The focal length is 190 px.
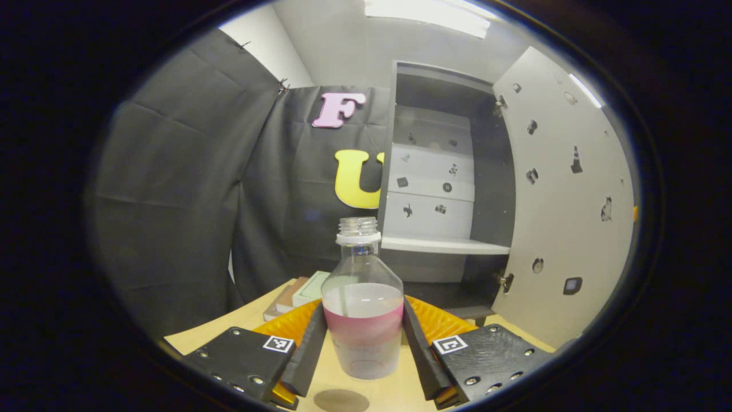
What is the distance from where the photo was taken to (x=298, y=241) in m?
0.866

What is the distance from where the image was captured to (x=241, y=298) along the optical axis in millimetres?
837

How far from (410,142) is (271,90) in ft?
3.587

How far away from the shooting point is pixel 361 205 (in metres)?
0.861

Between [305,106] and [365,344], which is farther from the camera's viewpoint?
[305,106]

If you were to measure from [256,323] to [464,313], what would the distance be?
24.57 inches

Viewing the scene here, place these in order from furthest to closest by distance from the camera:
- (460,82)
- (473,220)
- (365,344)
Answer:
1. (473,220)
2. (460,82)
3. (365,344)

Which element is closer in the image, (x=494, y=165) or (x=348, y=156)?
(x=494, y=165)

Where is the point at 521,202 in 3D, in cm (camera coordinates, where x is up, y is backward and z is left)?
(1.8, -35.2, -41.1)

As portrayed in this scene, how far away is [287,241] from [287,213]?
0.550 ft

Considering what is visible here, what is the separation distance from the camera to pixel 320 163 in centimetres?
90.4

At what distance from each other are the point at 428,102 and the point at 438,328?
0.887 m

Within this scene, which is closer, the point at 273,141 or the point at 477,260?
the point at 477,260

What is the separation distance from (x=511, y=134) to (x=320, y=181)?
2.782 feet

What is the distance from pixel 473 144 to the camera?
27.11 inches

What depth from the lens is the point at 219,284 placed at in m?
0.653

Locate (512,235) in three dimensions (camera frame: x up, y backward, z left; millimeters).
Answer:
(-86, -382, -410)

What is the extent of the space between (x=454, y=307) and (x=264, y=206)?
976mm

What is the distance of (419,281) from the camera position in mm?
647

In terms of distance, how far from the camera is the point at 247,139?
2.735ft

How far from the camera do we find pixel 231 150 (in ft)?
2.457

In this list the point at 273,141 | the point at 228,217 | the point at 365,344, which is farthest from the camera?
the point at 273,141

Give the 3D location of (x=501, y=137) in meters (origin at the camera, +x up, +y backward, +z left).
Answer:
(0.273, -0.449, -0.465)
